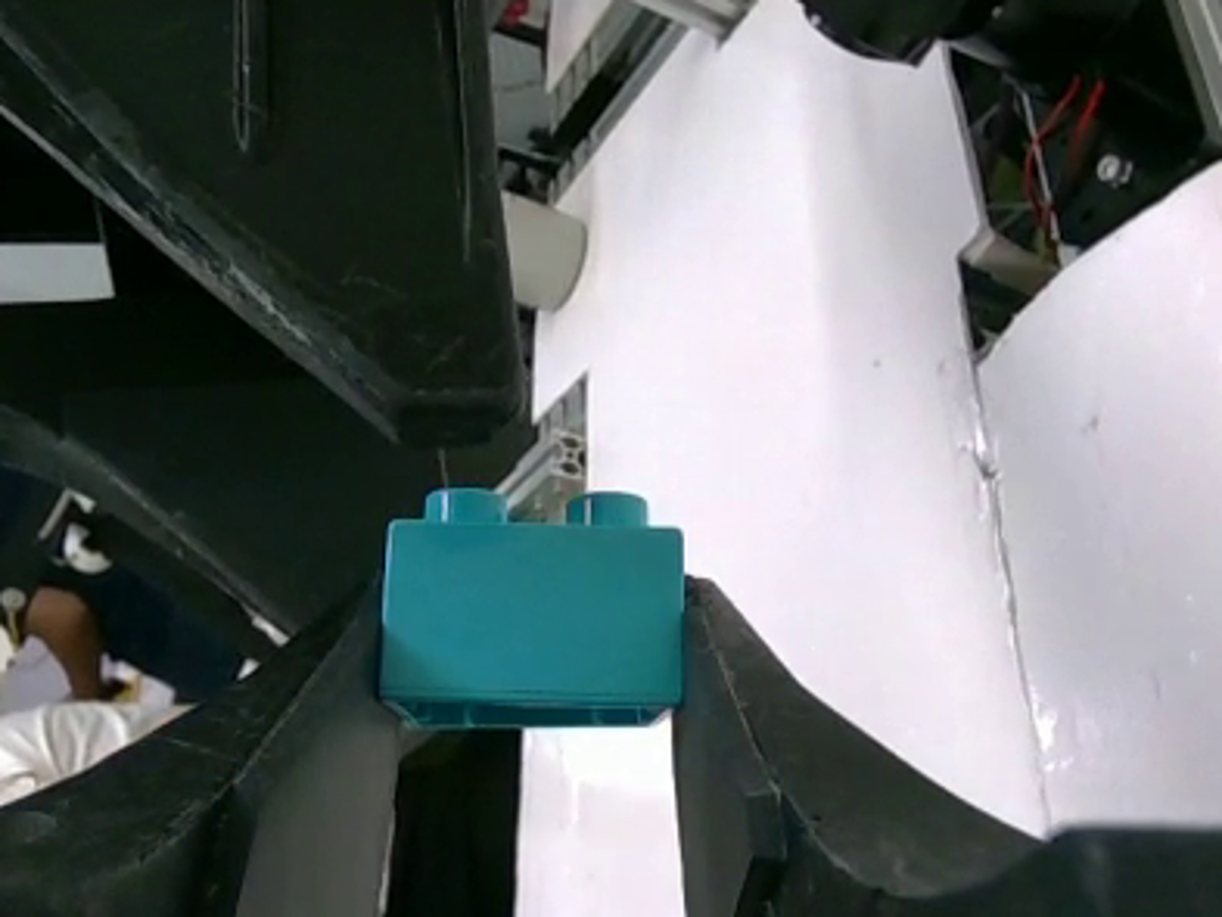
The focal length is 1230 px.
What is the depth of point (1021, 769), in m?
0.448
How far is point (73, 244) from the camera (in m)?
0.195
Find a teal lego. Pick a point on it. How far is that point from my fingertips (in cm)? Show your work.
Where the fingertips would meet: pixel (538, 599), depth ~ 14.9 cm
Teal lego: pixel (514, 623), depth ~ 12.6 cm
Ahead = object depth - fingertip depth = 12.6 - 14.9 = -2.3 cm
Right of the fingertips ~ -0.2 cm
Down from the fingertips ~ 0.0 cm
Distance = sqrt(ahead**2 + right**2 + down**2) = sqrt((-2.3)**2 + (-0.2)**2 + 0.0**2) = 2.3 cm
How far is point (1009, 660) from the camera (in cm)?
46.7
